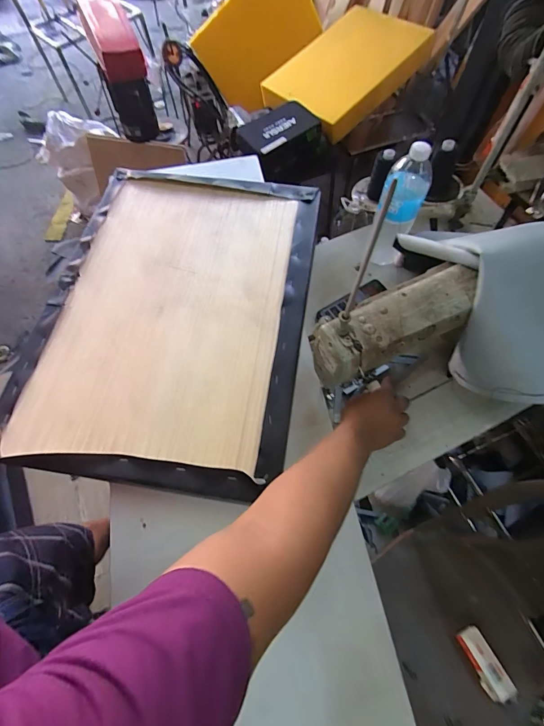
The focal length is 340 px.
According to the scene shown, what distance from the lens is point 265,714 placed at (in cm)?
47.3

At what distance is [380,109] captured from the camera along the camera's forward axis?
1.784m

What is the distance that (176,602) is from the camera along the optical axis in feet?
0.723

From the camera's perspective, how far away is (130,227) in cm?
67.8

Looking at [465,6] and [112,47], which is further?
[465,6]

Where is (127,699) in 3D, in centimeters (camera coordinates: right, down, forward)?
(-6.9, 16.1, 16.3)

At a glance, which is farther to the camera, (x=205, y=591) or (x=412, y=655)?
(x=412, y=655)

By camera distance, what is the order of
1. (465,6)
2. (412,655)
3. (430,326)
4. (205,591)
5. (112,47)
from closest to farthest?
(205,591) < (430,326) < (412,655) < (112,47) < (465,6)

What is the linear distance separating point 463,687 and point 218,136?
244.1cm

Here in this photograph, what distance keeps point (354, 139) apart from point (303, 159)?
0.586 meters

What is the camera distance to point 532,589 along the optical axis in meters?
0.700

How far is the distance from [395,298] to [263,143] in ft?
3.886

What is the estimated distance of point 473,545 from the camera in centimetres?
80.0

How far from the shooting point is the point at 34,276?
195.8 cm

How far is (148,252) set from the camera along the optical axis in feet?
2.120

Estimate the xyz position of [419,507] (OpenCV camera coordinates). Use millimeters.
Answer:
(516, 505, 1191)

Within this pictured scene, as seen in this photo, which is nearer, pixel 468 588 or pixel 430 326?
pixel 430 326

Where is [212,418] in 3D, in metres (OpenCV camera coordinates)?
(-0.088, 0.082, 0.508)

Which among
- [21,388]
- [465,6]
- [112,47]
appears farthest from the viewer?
[465,6]

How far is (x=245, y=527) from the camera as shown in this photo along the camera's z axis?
32.2cm

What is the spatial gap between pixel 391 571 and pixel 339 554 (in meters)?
0.372

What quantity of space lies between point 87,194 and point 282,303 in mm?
1798

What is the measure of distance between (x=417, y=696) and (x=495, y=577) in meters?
0.292
